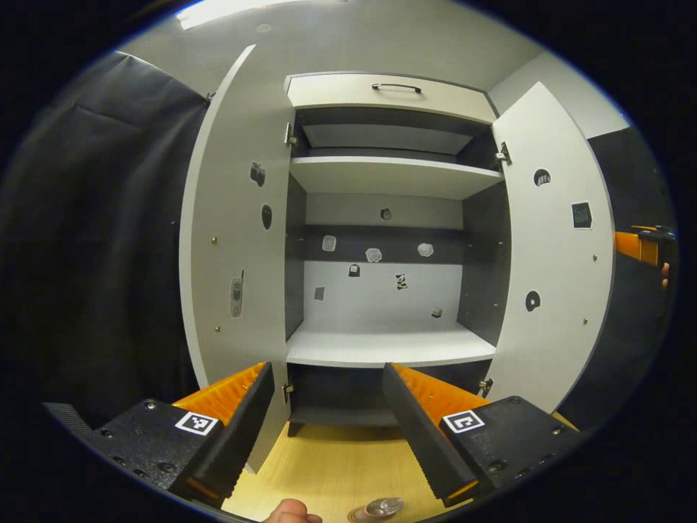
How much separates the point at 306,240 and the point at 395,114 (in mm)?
459

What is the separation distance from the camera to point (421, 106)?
0.377m

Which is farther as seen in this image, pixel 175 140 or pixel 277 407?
pixel 175 140

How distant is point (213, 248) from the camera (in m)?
0.184

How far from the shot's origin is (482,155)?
1.502ft

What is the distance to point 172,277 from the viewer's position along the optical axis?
1.844 feet

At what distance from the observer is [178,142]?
50.9cm

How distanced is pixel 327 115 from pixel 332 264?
1.495 ft

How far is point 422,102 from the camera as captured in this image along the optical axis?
375 millimetres

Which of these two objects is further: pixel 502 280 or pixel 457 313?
pixel 457 313

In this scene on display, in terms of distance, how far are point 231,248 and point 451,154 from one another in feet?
2.310

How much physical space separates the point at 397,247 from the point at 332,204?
234 mm

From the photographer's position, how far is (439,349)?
0.445 m

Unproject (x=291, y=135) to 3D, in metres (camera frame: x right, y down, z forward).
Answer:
(-0.105, -0.280, 0.381)

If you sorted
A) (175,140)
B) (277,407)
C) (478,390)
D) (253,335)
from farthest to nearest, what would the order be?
1. (175,140)
2. (478,390)
3. (277,407)
4. (253,335)

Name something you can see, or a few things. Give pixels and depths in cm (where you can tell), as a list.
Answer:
- handle (396, 87)
- white cabinet (393, 338): 52.4 cm
- wooden table (329, 465)

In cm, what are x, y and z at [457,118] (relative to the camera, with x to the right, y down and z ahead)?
(25.5, -36.6, 38.7)

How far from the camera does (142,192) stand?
41.1 centimetres
